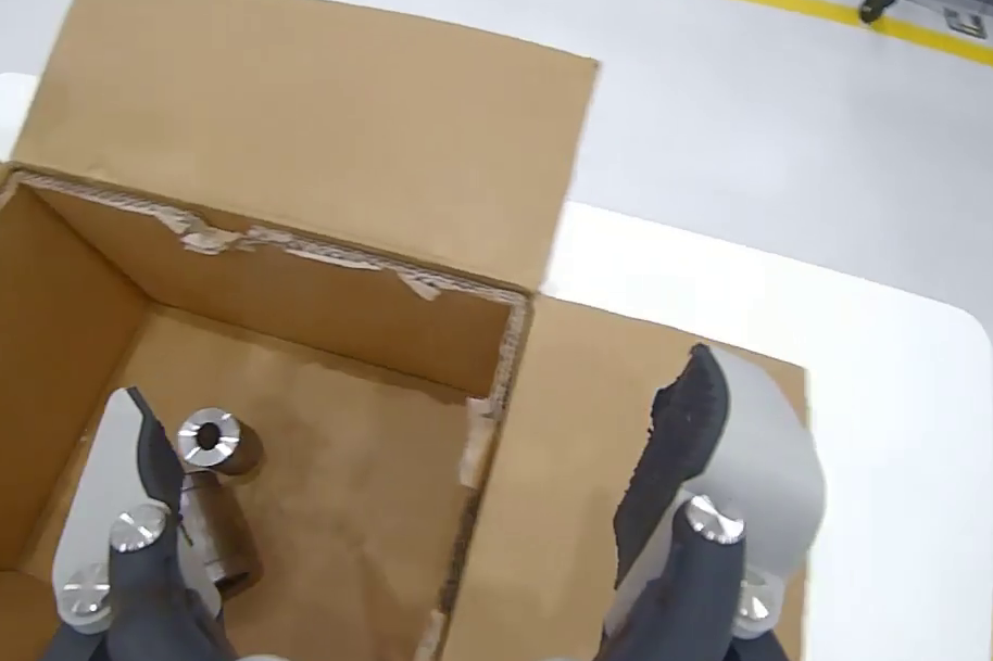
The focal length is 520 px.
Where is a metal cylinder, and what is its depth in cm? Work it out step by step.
Location: (213, 440)
Edges: (214, 470), (227, 412)
Span in the image = sqrt((227 - 214)^2 + (470 - 412)^2) = 59 px
True span ≈ 3.7 cm
Depth = focal length * true span / span in the image = 520 * 3.7 / 59 = 32.6 cm
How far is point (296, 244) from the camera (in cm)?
25.9
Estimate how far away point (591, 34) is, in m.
1.435
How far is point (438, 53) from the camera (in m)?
0.250
